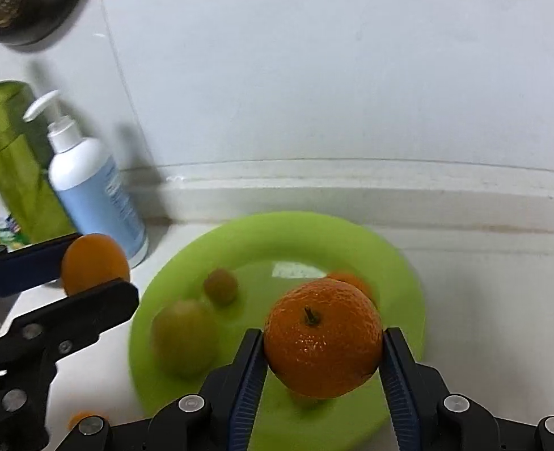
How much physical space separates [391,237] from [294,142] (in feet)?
0.396

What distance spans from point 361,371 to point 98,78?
336mm

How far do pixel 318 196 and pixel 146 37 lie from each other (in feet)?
0.691

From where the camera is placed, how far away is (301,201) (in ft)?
1.050

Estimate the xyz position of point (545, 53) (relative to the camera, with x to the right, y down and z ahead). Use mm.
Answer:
(194, -135, 180)

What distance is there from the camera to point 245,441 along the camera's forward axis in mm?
77

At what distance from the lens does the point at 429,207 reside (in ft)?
0.949

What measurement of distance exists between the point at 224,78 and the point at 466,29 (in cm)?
19.1

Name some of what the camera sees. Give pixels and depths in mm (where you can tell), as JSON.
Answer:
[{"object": "stem", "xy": [313, 318], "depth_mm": 99}, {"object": "green dish-soap bottle", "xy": [0, 148]}, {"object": "small brownish fruit", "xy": [220, 285], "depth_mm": 265}, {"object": "large yellow-green fruit", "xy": [183, 344], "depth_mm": 208}, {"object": "white-and-blue pump bottle", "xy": [97, 188], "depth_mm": 271}]

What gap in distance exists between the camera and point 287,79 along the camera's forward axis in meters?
0.258

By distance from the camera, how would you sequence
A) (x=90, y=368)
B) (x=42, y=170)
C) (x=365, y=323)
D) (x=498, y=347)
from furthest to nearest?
1. (x=42, y=170)
2. (x=90, y=368)
3. (x=498, y=347)
4. (x=365, y=323)

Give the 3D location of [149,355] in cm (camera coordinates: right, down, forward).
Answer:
(-9.6, 9.4, 23.5)

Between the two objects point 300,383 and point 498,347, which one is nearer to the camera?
point 300,383

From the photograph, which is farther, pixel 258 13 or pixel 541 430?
pixel 258 13

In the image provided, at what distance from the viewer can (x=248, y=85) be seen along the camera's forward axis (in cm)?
26.9

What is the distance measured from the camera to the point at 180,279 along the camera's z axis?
0.948 ft

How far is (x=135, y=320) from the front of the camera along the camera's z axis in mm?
258

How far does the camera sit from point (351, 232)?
288 mm
